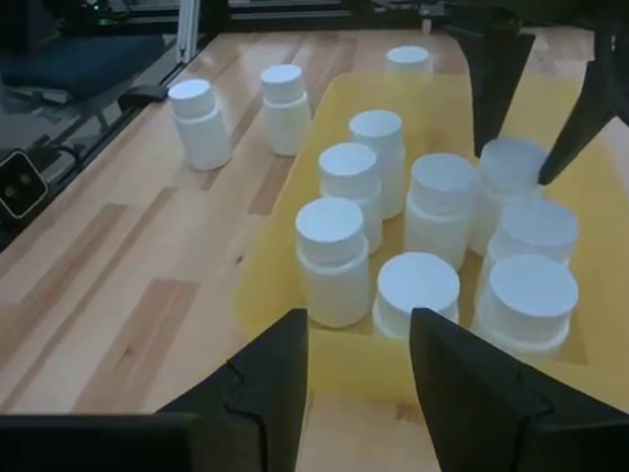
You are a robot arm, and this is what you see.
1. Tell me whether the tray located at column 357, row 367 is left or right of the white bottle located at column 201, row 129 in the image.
right
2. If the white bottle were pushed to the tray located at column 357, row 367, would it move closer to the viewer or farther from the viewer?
closer
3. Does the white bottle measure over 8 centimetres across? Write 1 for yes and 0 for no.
0
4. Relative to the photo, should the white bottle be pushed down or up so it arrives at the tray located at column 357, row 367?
down
